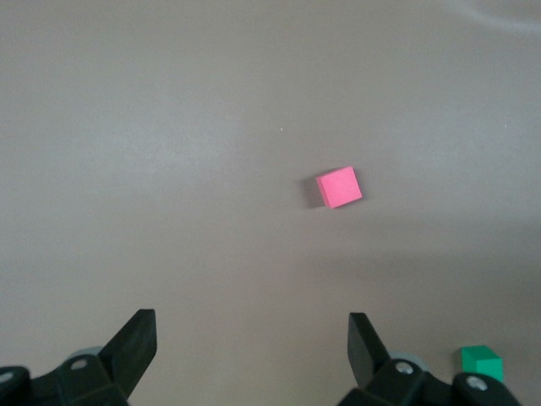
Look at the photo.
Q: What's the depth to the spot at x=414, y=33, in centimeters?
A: roughly 61.3 cm
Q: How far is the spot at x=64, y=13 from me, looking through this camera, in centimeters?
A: roughly 60.8 cm
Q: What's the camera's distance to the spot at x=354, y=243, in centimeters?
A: roughly 64.6 cm
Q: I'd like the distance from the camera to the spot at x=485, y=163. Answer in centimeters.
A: roughly 63.5 cm
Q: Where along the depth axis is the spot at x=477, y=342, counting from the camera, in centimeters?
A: roughly 66.4 cm
